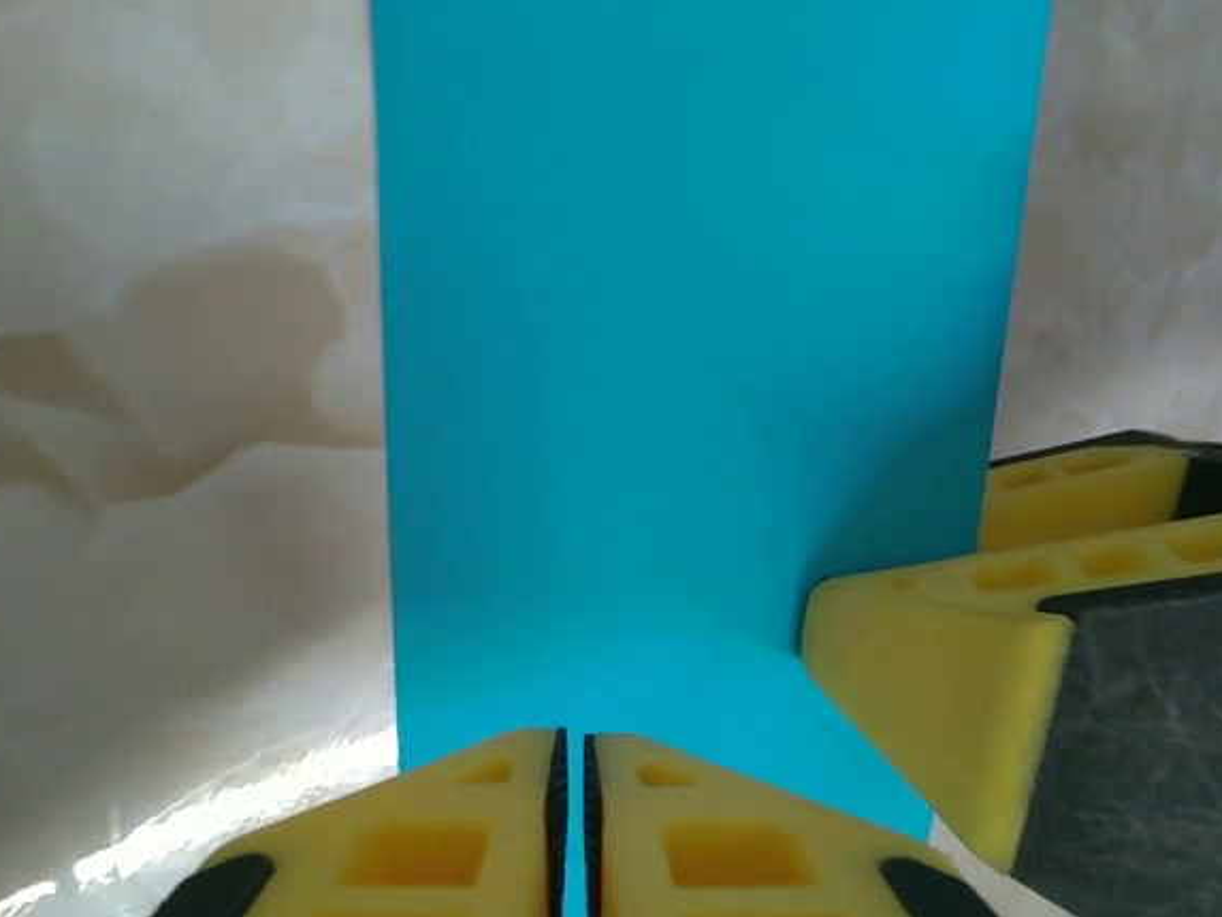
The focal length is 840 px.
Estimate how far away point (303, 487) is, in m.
0.11
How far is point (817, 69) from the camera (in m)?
0.11
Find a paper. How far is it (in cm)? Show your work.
Location: (700, 212)
Endpoints: (384, 341), (992, 413)
Size in pixels = sqrt((992 - 384)^2 + (413 - 341)^2) = 612 px
Actual size ≈ 9.2 cm
Distance = focal length * actual size / size in pixels = 840 * 9.2 / 612 = 12.6 cm
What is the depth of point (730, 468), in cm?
12.6
